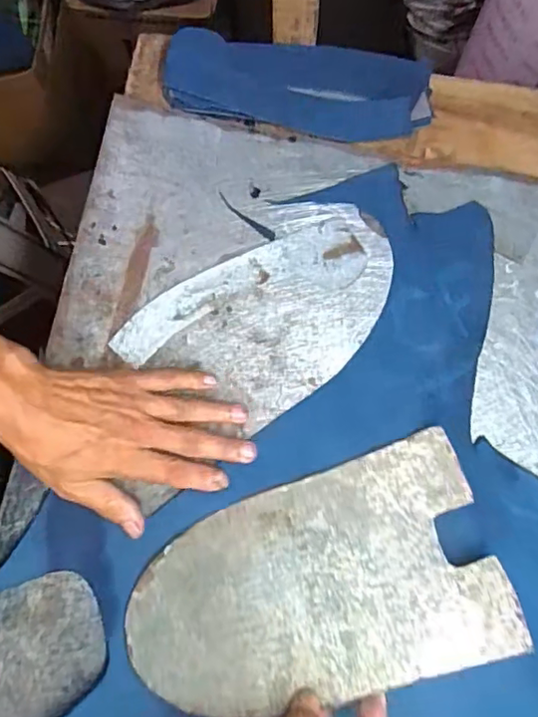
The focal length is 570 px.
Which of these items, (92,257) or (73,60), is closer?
(92,257)

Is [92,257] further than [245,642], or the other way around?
[92,257]

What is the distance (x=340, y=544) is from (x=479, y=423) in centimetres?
14.0

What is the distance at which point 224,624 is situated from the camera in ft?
1.34

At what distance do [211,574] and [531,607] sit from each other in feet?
0.73

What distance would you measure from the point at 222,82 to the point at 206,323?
209mm

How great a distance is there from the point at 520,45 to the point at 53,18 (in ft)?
3.38

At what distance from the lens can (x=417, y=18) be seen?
124.3 centimetres

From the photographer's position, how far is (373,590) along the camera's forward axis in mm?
409

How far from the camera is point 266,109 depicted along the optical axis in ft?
1.55

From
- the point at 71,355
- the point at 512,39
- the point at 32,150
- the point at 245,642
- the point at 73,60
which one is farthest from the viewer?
the point at 32,150

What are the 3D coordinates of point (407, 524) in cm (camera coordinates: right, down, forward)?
(10.0, 11.7, 42.1)

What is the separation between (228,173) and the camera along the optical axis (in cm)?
47.0

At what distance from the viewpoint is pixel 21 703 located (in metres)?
0.42

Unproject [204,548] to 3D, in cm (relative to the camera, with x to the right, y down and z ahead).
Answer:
(-4.5, 13.4, 42.6)

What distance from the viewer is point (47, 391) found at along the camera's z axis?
15.41 inches

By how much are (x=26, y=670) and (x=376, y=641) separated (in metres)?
0.24

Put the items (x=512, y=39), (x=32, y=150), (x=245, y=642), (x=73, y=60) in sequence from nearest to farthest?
(x=245, y=642) < (x=512, y=39) < (x=73, y=60) < (x=32, y=150)

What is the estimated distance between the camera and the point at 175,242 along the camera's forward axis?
467 mm

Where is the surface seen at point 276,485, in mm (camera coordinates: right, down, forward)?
(6, 93, 437)

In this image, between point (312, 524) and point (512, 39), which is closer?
point (312, 524)

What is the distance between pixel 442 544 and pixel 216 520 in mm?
162

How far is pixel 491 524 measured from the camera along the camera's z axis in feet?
1.38
